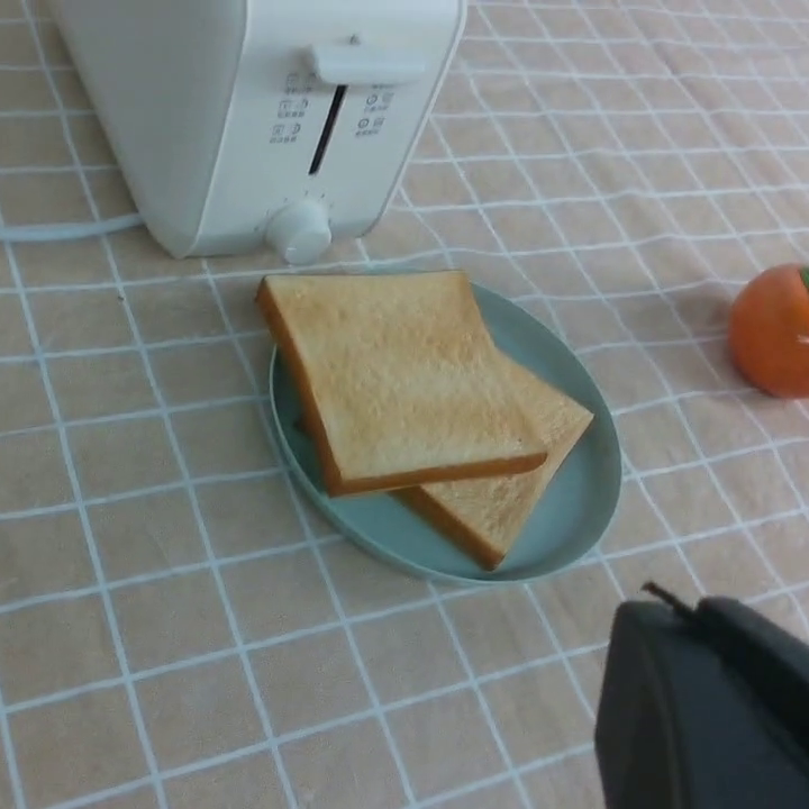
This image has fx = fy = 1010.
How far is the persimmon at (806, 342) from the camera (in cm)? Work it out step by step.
True span ≈ 7.4 cm
Opposite edges: (806, 265), (806, 398)
Span in pixels = 398 - 265 = 133 px
Depth = focal length * true span / span in pixels = 1010 * 7.4 / 133 = 56.2 cm
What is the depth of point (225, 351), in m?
0.495
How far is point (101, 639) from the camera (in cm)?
39.4
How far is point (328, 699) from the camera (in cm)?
41.5
